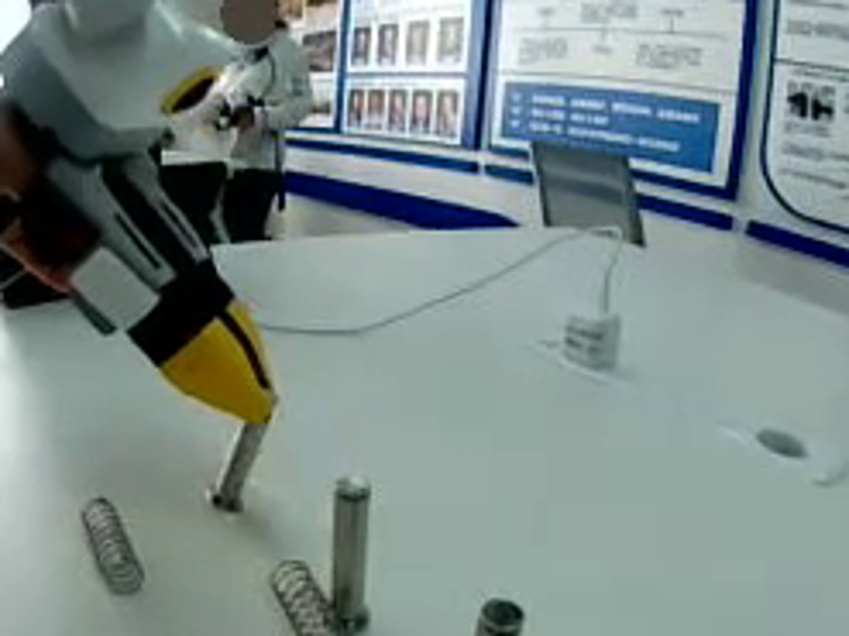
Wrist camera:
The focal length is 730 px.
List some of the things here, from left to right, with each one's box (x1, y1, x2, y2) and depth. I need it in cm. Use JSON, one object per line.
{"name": "metal spring", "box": [82, 498, 144, 595], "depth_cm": 27.2}
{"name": "gray office chair", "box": [529, 141, 646, 248], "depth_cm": 199.1}
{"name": "small white device", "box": [564, 313, 622, 371], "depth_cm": 52.2}
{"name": "white round plastic object", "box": [718, 423, 849, 485], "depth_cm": 43.1}

